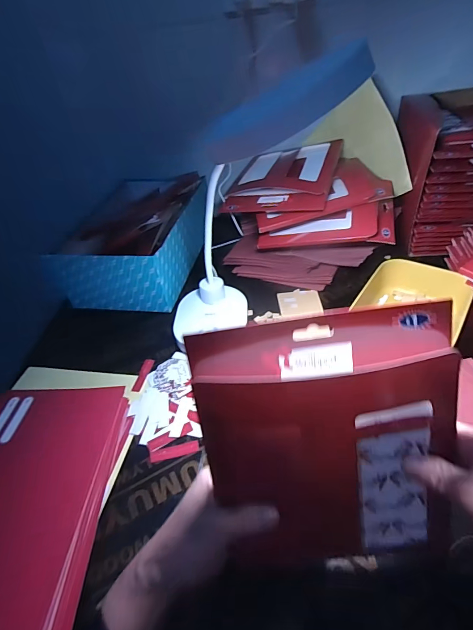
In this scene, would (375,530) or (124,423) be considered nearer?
(375,530)

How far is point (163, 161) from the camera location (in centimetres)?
77.1

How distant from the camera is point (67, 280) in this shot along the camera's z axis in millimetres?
635

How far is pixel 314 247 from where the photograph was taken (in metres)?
0.676

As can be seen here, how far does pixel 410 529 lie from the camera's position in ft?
1.006

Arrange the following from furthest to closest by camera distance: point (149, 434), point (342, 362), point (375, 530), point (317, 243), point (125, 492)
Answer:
1. point (317, 243)
2. point (149, 434)
3. point (125, 492)
4. point (375, 530)
5. point (342, 362)

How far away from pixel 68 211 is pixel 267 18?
1.700 ft

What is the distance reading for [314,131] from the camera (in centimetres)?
78.4

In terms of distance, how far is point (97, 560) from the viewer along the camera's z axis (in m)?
0.355

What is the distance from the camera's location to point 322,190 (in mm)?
625

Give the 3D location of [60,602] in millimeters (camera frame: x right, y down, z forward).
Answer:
(-154, 252, 313)

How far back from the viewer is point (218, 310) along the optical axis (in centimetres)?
60.8

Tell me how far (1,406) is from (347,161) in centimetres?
77.3

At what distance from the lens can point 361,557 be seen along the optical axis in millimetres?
344

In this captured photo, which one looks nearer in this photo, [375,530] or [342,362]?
[342,362]

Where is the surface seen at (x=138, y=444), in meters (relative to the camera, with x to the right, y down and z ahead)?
(-0.125, 0.166, 0.457)

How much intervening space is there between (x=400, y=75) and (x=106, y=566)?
3.803 ft

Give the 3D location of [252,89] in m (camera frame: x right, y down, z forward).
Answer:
(0.034, -0.476, 0.754)

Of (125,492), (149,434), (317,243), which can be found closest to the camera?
(125,492)

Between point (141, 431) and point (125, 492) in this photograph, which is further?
point (141, 431)

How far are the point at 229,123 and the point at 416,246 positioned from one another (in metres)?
0.473

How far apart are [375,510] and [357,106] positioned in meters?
0.682

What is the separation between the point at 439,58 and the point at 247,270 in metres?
0.706
